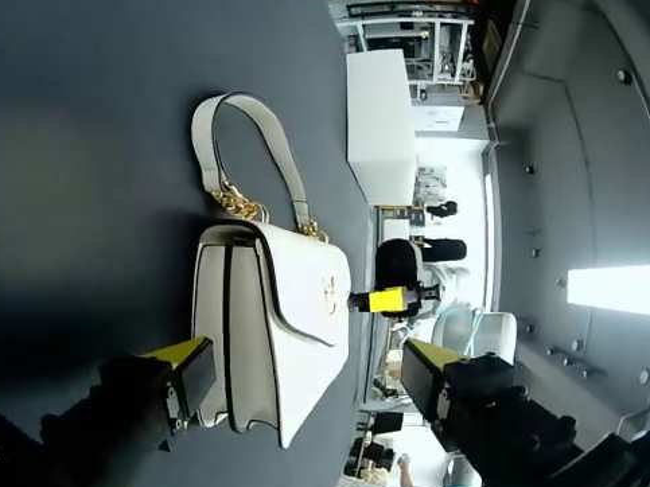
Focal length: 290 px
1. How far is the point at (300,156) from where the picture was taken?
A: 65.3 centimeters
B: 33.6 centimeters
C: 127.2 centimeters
B
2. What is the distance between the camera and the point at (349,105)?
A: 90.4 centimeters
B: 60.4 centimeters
B
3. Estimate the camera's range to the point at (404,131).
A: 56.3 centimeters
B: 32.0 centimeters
A
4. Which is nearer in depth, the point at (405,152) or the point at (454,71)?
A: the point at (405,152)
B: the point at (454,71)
A
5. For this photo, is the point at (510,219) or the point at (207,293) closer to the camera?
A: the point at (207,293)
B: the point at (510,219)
A
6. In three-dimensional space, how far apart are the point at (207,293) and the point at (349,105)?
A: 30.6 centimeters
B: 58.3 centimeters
B
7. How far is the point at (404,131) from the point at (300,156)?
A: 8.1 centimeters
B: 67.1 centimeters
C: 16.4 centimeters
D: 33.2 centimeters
D
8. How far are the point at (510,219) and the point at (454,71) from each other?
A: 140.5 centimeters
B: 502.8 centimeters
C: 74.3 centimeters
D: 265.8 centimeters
D
